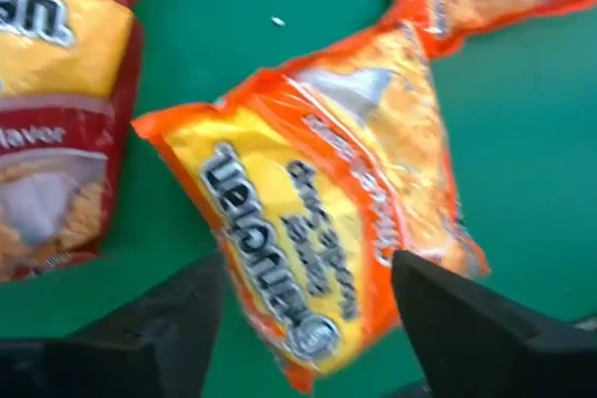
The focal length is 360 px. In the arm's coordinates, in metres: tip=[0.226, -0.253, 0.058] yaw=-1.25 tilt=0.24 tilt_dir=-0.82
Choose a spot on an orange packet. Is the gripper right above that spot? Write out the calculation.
Orange packet: pixel (324, 221)
Going straight down, the gripper lands at: (292, 240)
Gap right in the image ≈ 0.013 m
Gap up in the image ≈ 0.006 m
Image right, in the arm's axes = (cos(yaw), sin(yaw)) = (cos(-1.25), sin(-1.25)) = (0.315, -0.949)
Image up, in the arm's axes = (-sin(yaw), cos(yaw)) = (0.949, 0.315)
Move = gap right × image right + gap up × image up = 0.013 × (0.315, -0.949) + 0.006 × (0.949, 0.315) = (0.010, -0.010) m
Goal = tip + move = (0.226, -0.253) + (0.010, -0.010) = (0.236, -0.263) m
Length of the move = √(0.010² + (-0.010)²) = 0.014 m
Lined up (within 0.02 m)? 0.014 < 0.02, so yes
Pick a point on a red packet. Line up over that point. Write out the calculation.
Red packet: pixel (14, 144)
Going straight down, the gripper lands at: (292, 240)
Gap right in the image ≈ -0.090 m
Gap up in the image ≈ 0.036 m
Image right, in the arm's axes = (cos(yaw), sin(yaw)) = (cos(-1.25), sin(-1.25)) = (0.315, -0.949)
Image up, in the arm's axes = (-sin(yaw), cos(yaw)) = (0.949, 0.315)
Move = gap right × image right + gap up × image up = -0.090 × (0.315, -0.949) + 0.036 × (0.949, 0.315) = (0.006, 0.097) m
Goal = tip + move = (0.226, -0.253) + (0.006, 0.097) = (0.232, -0.156) m
Length of the move = √(0.006² + 0.097²) = 0.097 m
Lined up to begin with (within 0.02 m)? 0.097 ≥ 0.02, so no
